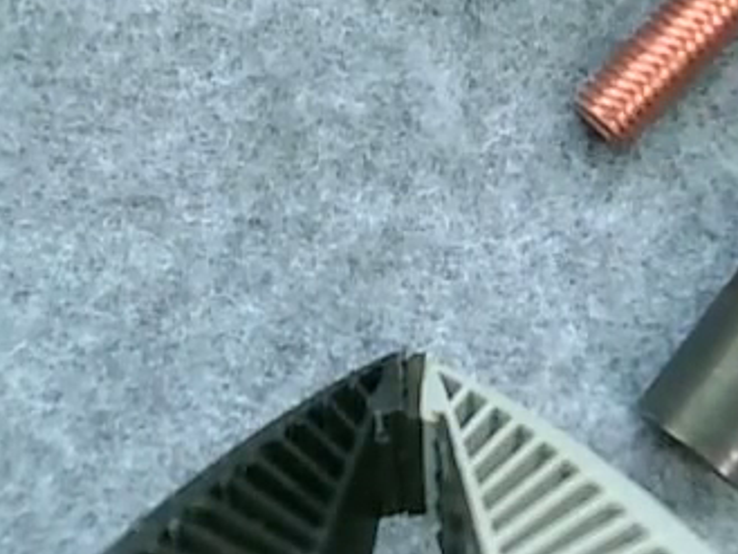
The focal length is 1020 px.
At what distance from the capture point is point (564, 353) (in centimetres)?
12.2

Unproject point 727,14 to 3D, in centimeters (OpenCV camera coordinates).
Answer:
(4.1, -3.0, 11.2)

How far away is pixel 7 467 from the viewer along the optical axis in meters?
0.129

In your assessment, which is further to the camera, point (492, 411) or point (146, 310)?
point (146, 310)

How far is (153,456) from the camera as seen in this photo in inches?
5.02

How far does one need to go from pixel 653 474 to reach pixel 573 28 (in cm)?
5.5

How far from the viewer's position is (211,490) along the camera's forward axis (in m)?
0.100

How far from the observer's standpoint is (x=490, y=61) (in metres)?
0.122

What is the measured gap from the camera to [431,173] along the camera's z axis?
12.3cm

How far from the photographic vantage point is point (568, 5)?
121 mm

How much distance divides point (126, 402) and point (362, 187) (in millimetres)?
39

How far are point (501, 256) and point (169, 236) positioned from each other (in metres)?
0.041

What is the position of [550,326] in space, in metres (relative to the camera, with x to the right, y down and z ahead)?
(0.022, 0.006, 0.122)

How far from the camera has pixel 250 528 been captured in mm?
97

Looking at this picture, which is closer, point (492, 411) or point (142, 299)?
point (492, 411)

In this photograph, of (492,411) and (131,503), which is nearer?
(492,411)

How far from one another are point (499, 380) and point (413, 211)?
23 millimetres

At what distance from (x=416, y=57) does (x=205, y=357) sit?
0.147ft

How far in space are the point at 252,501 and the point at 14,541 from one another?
45 mm

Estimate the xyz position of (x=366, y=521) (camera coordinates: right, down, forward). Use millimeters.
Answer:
(0, 26, 110)

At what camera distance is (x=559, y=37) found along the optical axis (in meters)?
0.121
